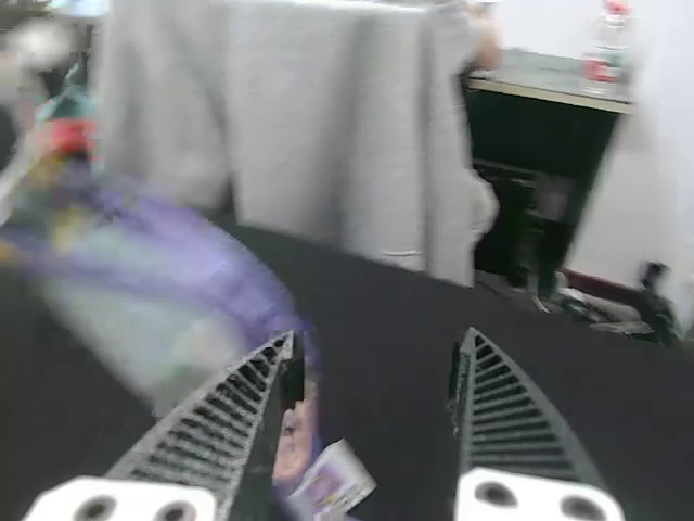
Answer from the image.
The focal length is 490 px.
Q: Assess if point x=399, y=503 is at a larger distance from the camera than point x=562, y=165. Write 1 for yes and 0 for no.
A: 0
Q: Say which is nearer to the lens: the white wall @ x=662, y=164 or the grey cloth @ x=324, y=131.
A: grey cloth
Q: Relative to point x=536, y=434, how far back does the dark cabinet @ x=543, y=185 sit? [mm] A rough figure will do.
A: 1545
Q: what is distance between point x=399, y=503 and the white wall @ x=662, y=164
[mm] A rough figure will do.
A: 1435
Q: From where this photo was taken, how far away is the blurred bottle @ x=608, y=50? [mm] A rough figure will do.
A: 1432
Q: Which is nearer to us in this shot, point x=362, y=449 or point x=167, y=63?
A: point x=362, y=449
Q: depth of point x=369, y=395
[mm] A rough figure will do.
A: 350
Q: Report the depth value at point x=565, y=186. [mm] A rough figure will do.
A: 1619
